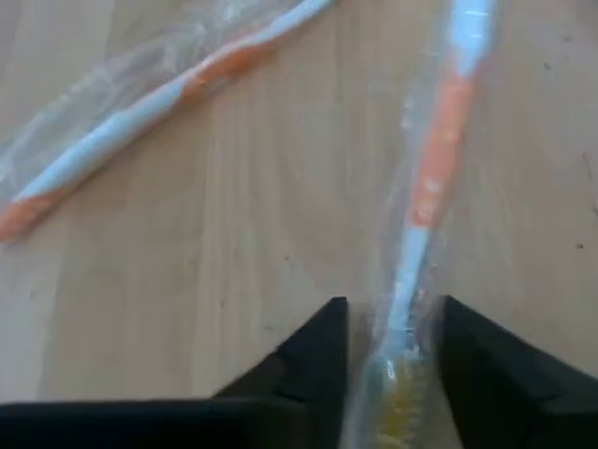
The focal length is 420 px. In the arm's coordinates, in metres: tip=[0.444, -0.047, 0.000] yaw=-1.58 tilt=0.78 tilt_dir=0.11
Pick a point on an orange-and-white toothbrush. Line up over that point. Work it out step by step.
Orange-and-white toothbrush: at (431, 169)
Spot straight below the gripper: (389, 314)
Offset right in the image: about 0.015 m
Offset up in the image: about 0.044 m
Image right, in the arm's axes = (cos(yaw), sin(yaw)) = (cos(-1.58), sin(-1.58)) = (-0.009, -1.000)
Image up, in the arm's axes = (-sin(yaw), cos(yaw)) = (1.000, -0.009)
Move = offset right * image right + offset up * image up = 0.015 * (-0.009, -1.000) + 0.044 * (1.000, -0.009) = (0.044, -0.015) m
Goal = tip + move = (0.444, -0.047) + (0.044, -0.015) = (0.488, -0.062) m
Distance to move = sqrt(0.044^2 + (-0.015)^2) = 0.046 m
Lined up to begin with (within 0.02 m)? 0.046 >= 0.02, so no
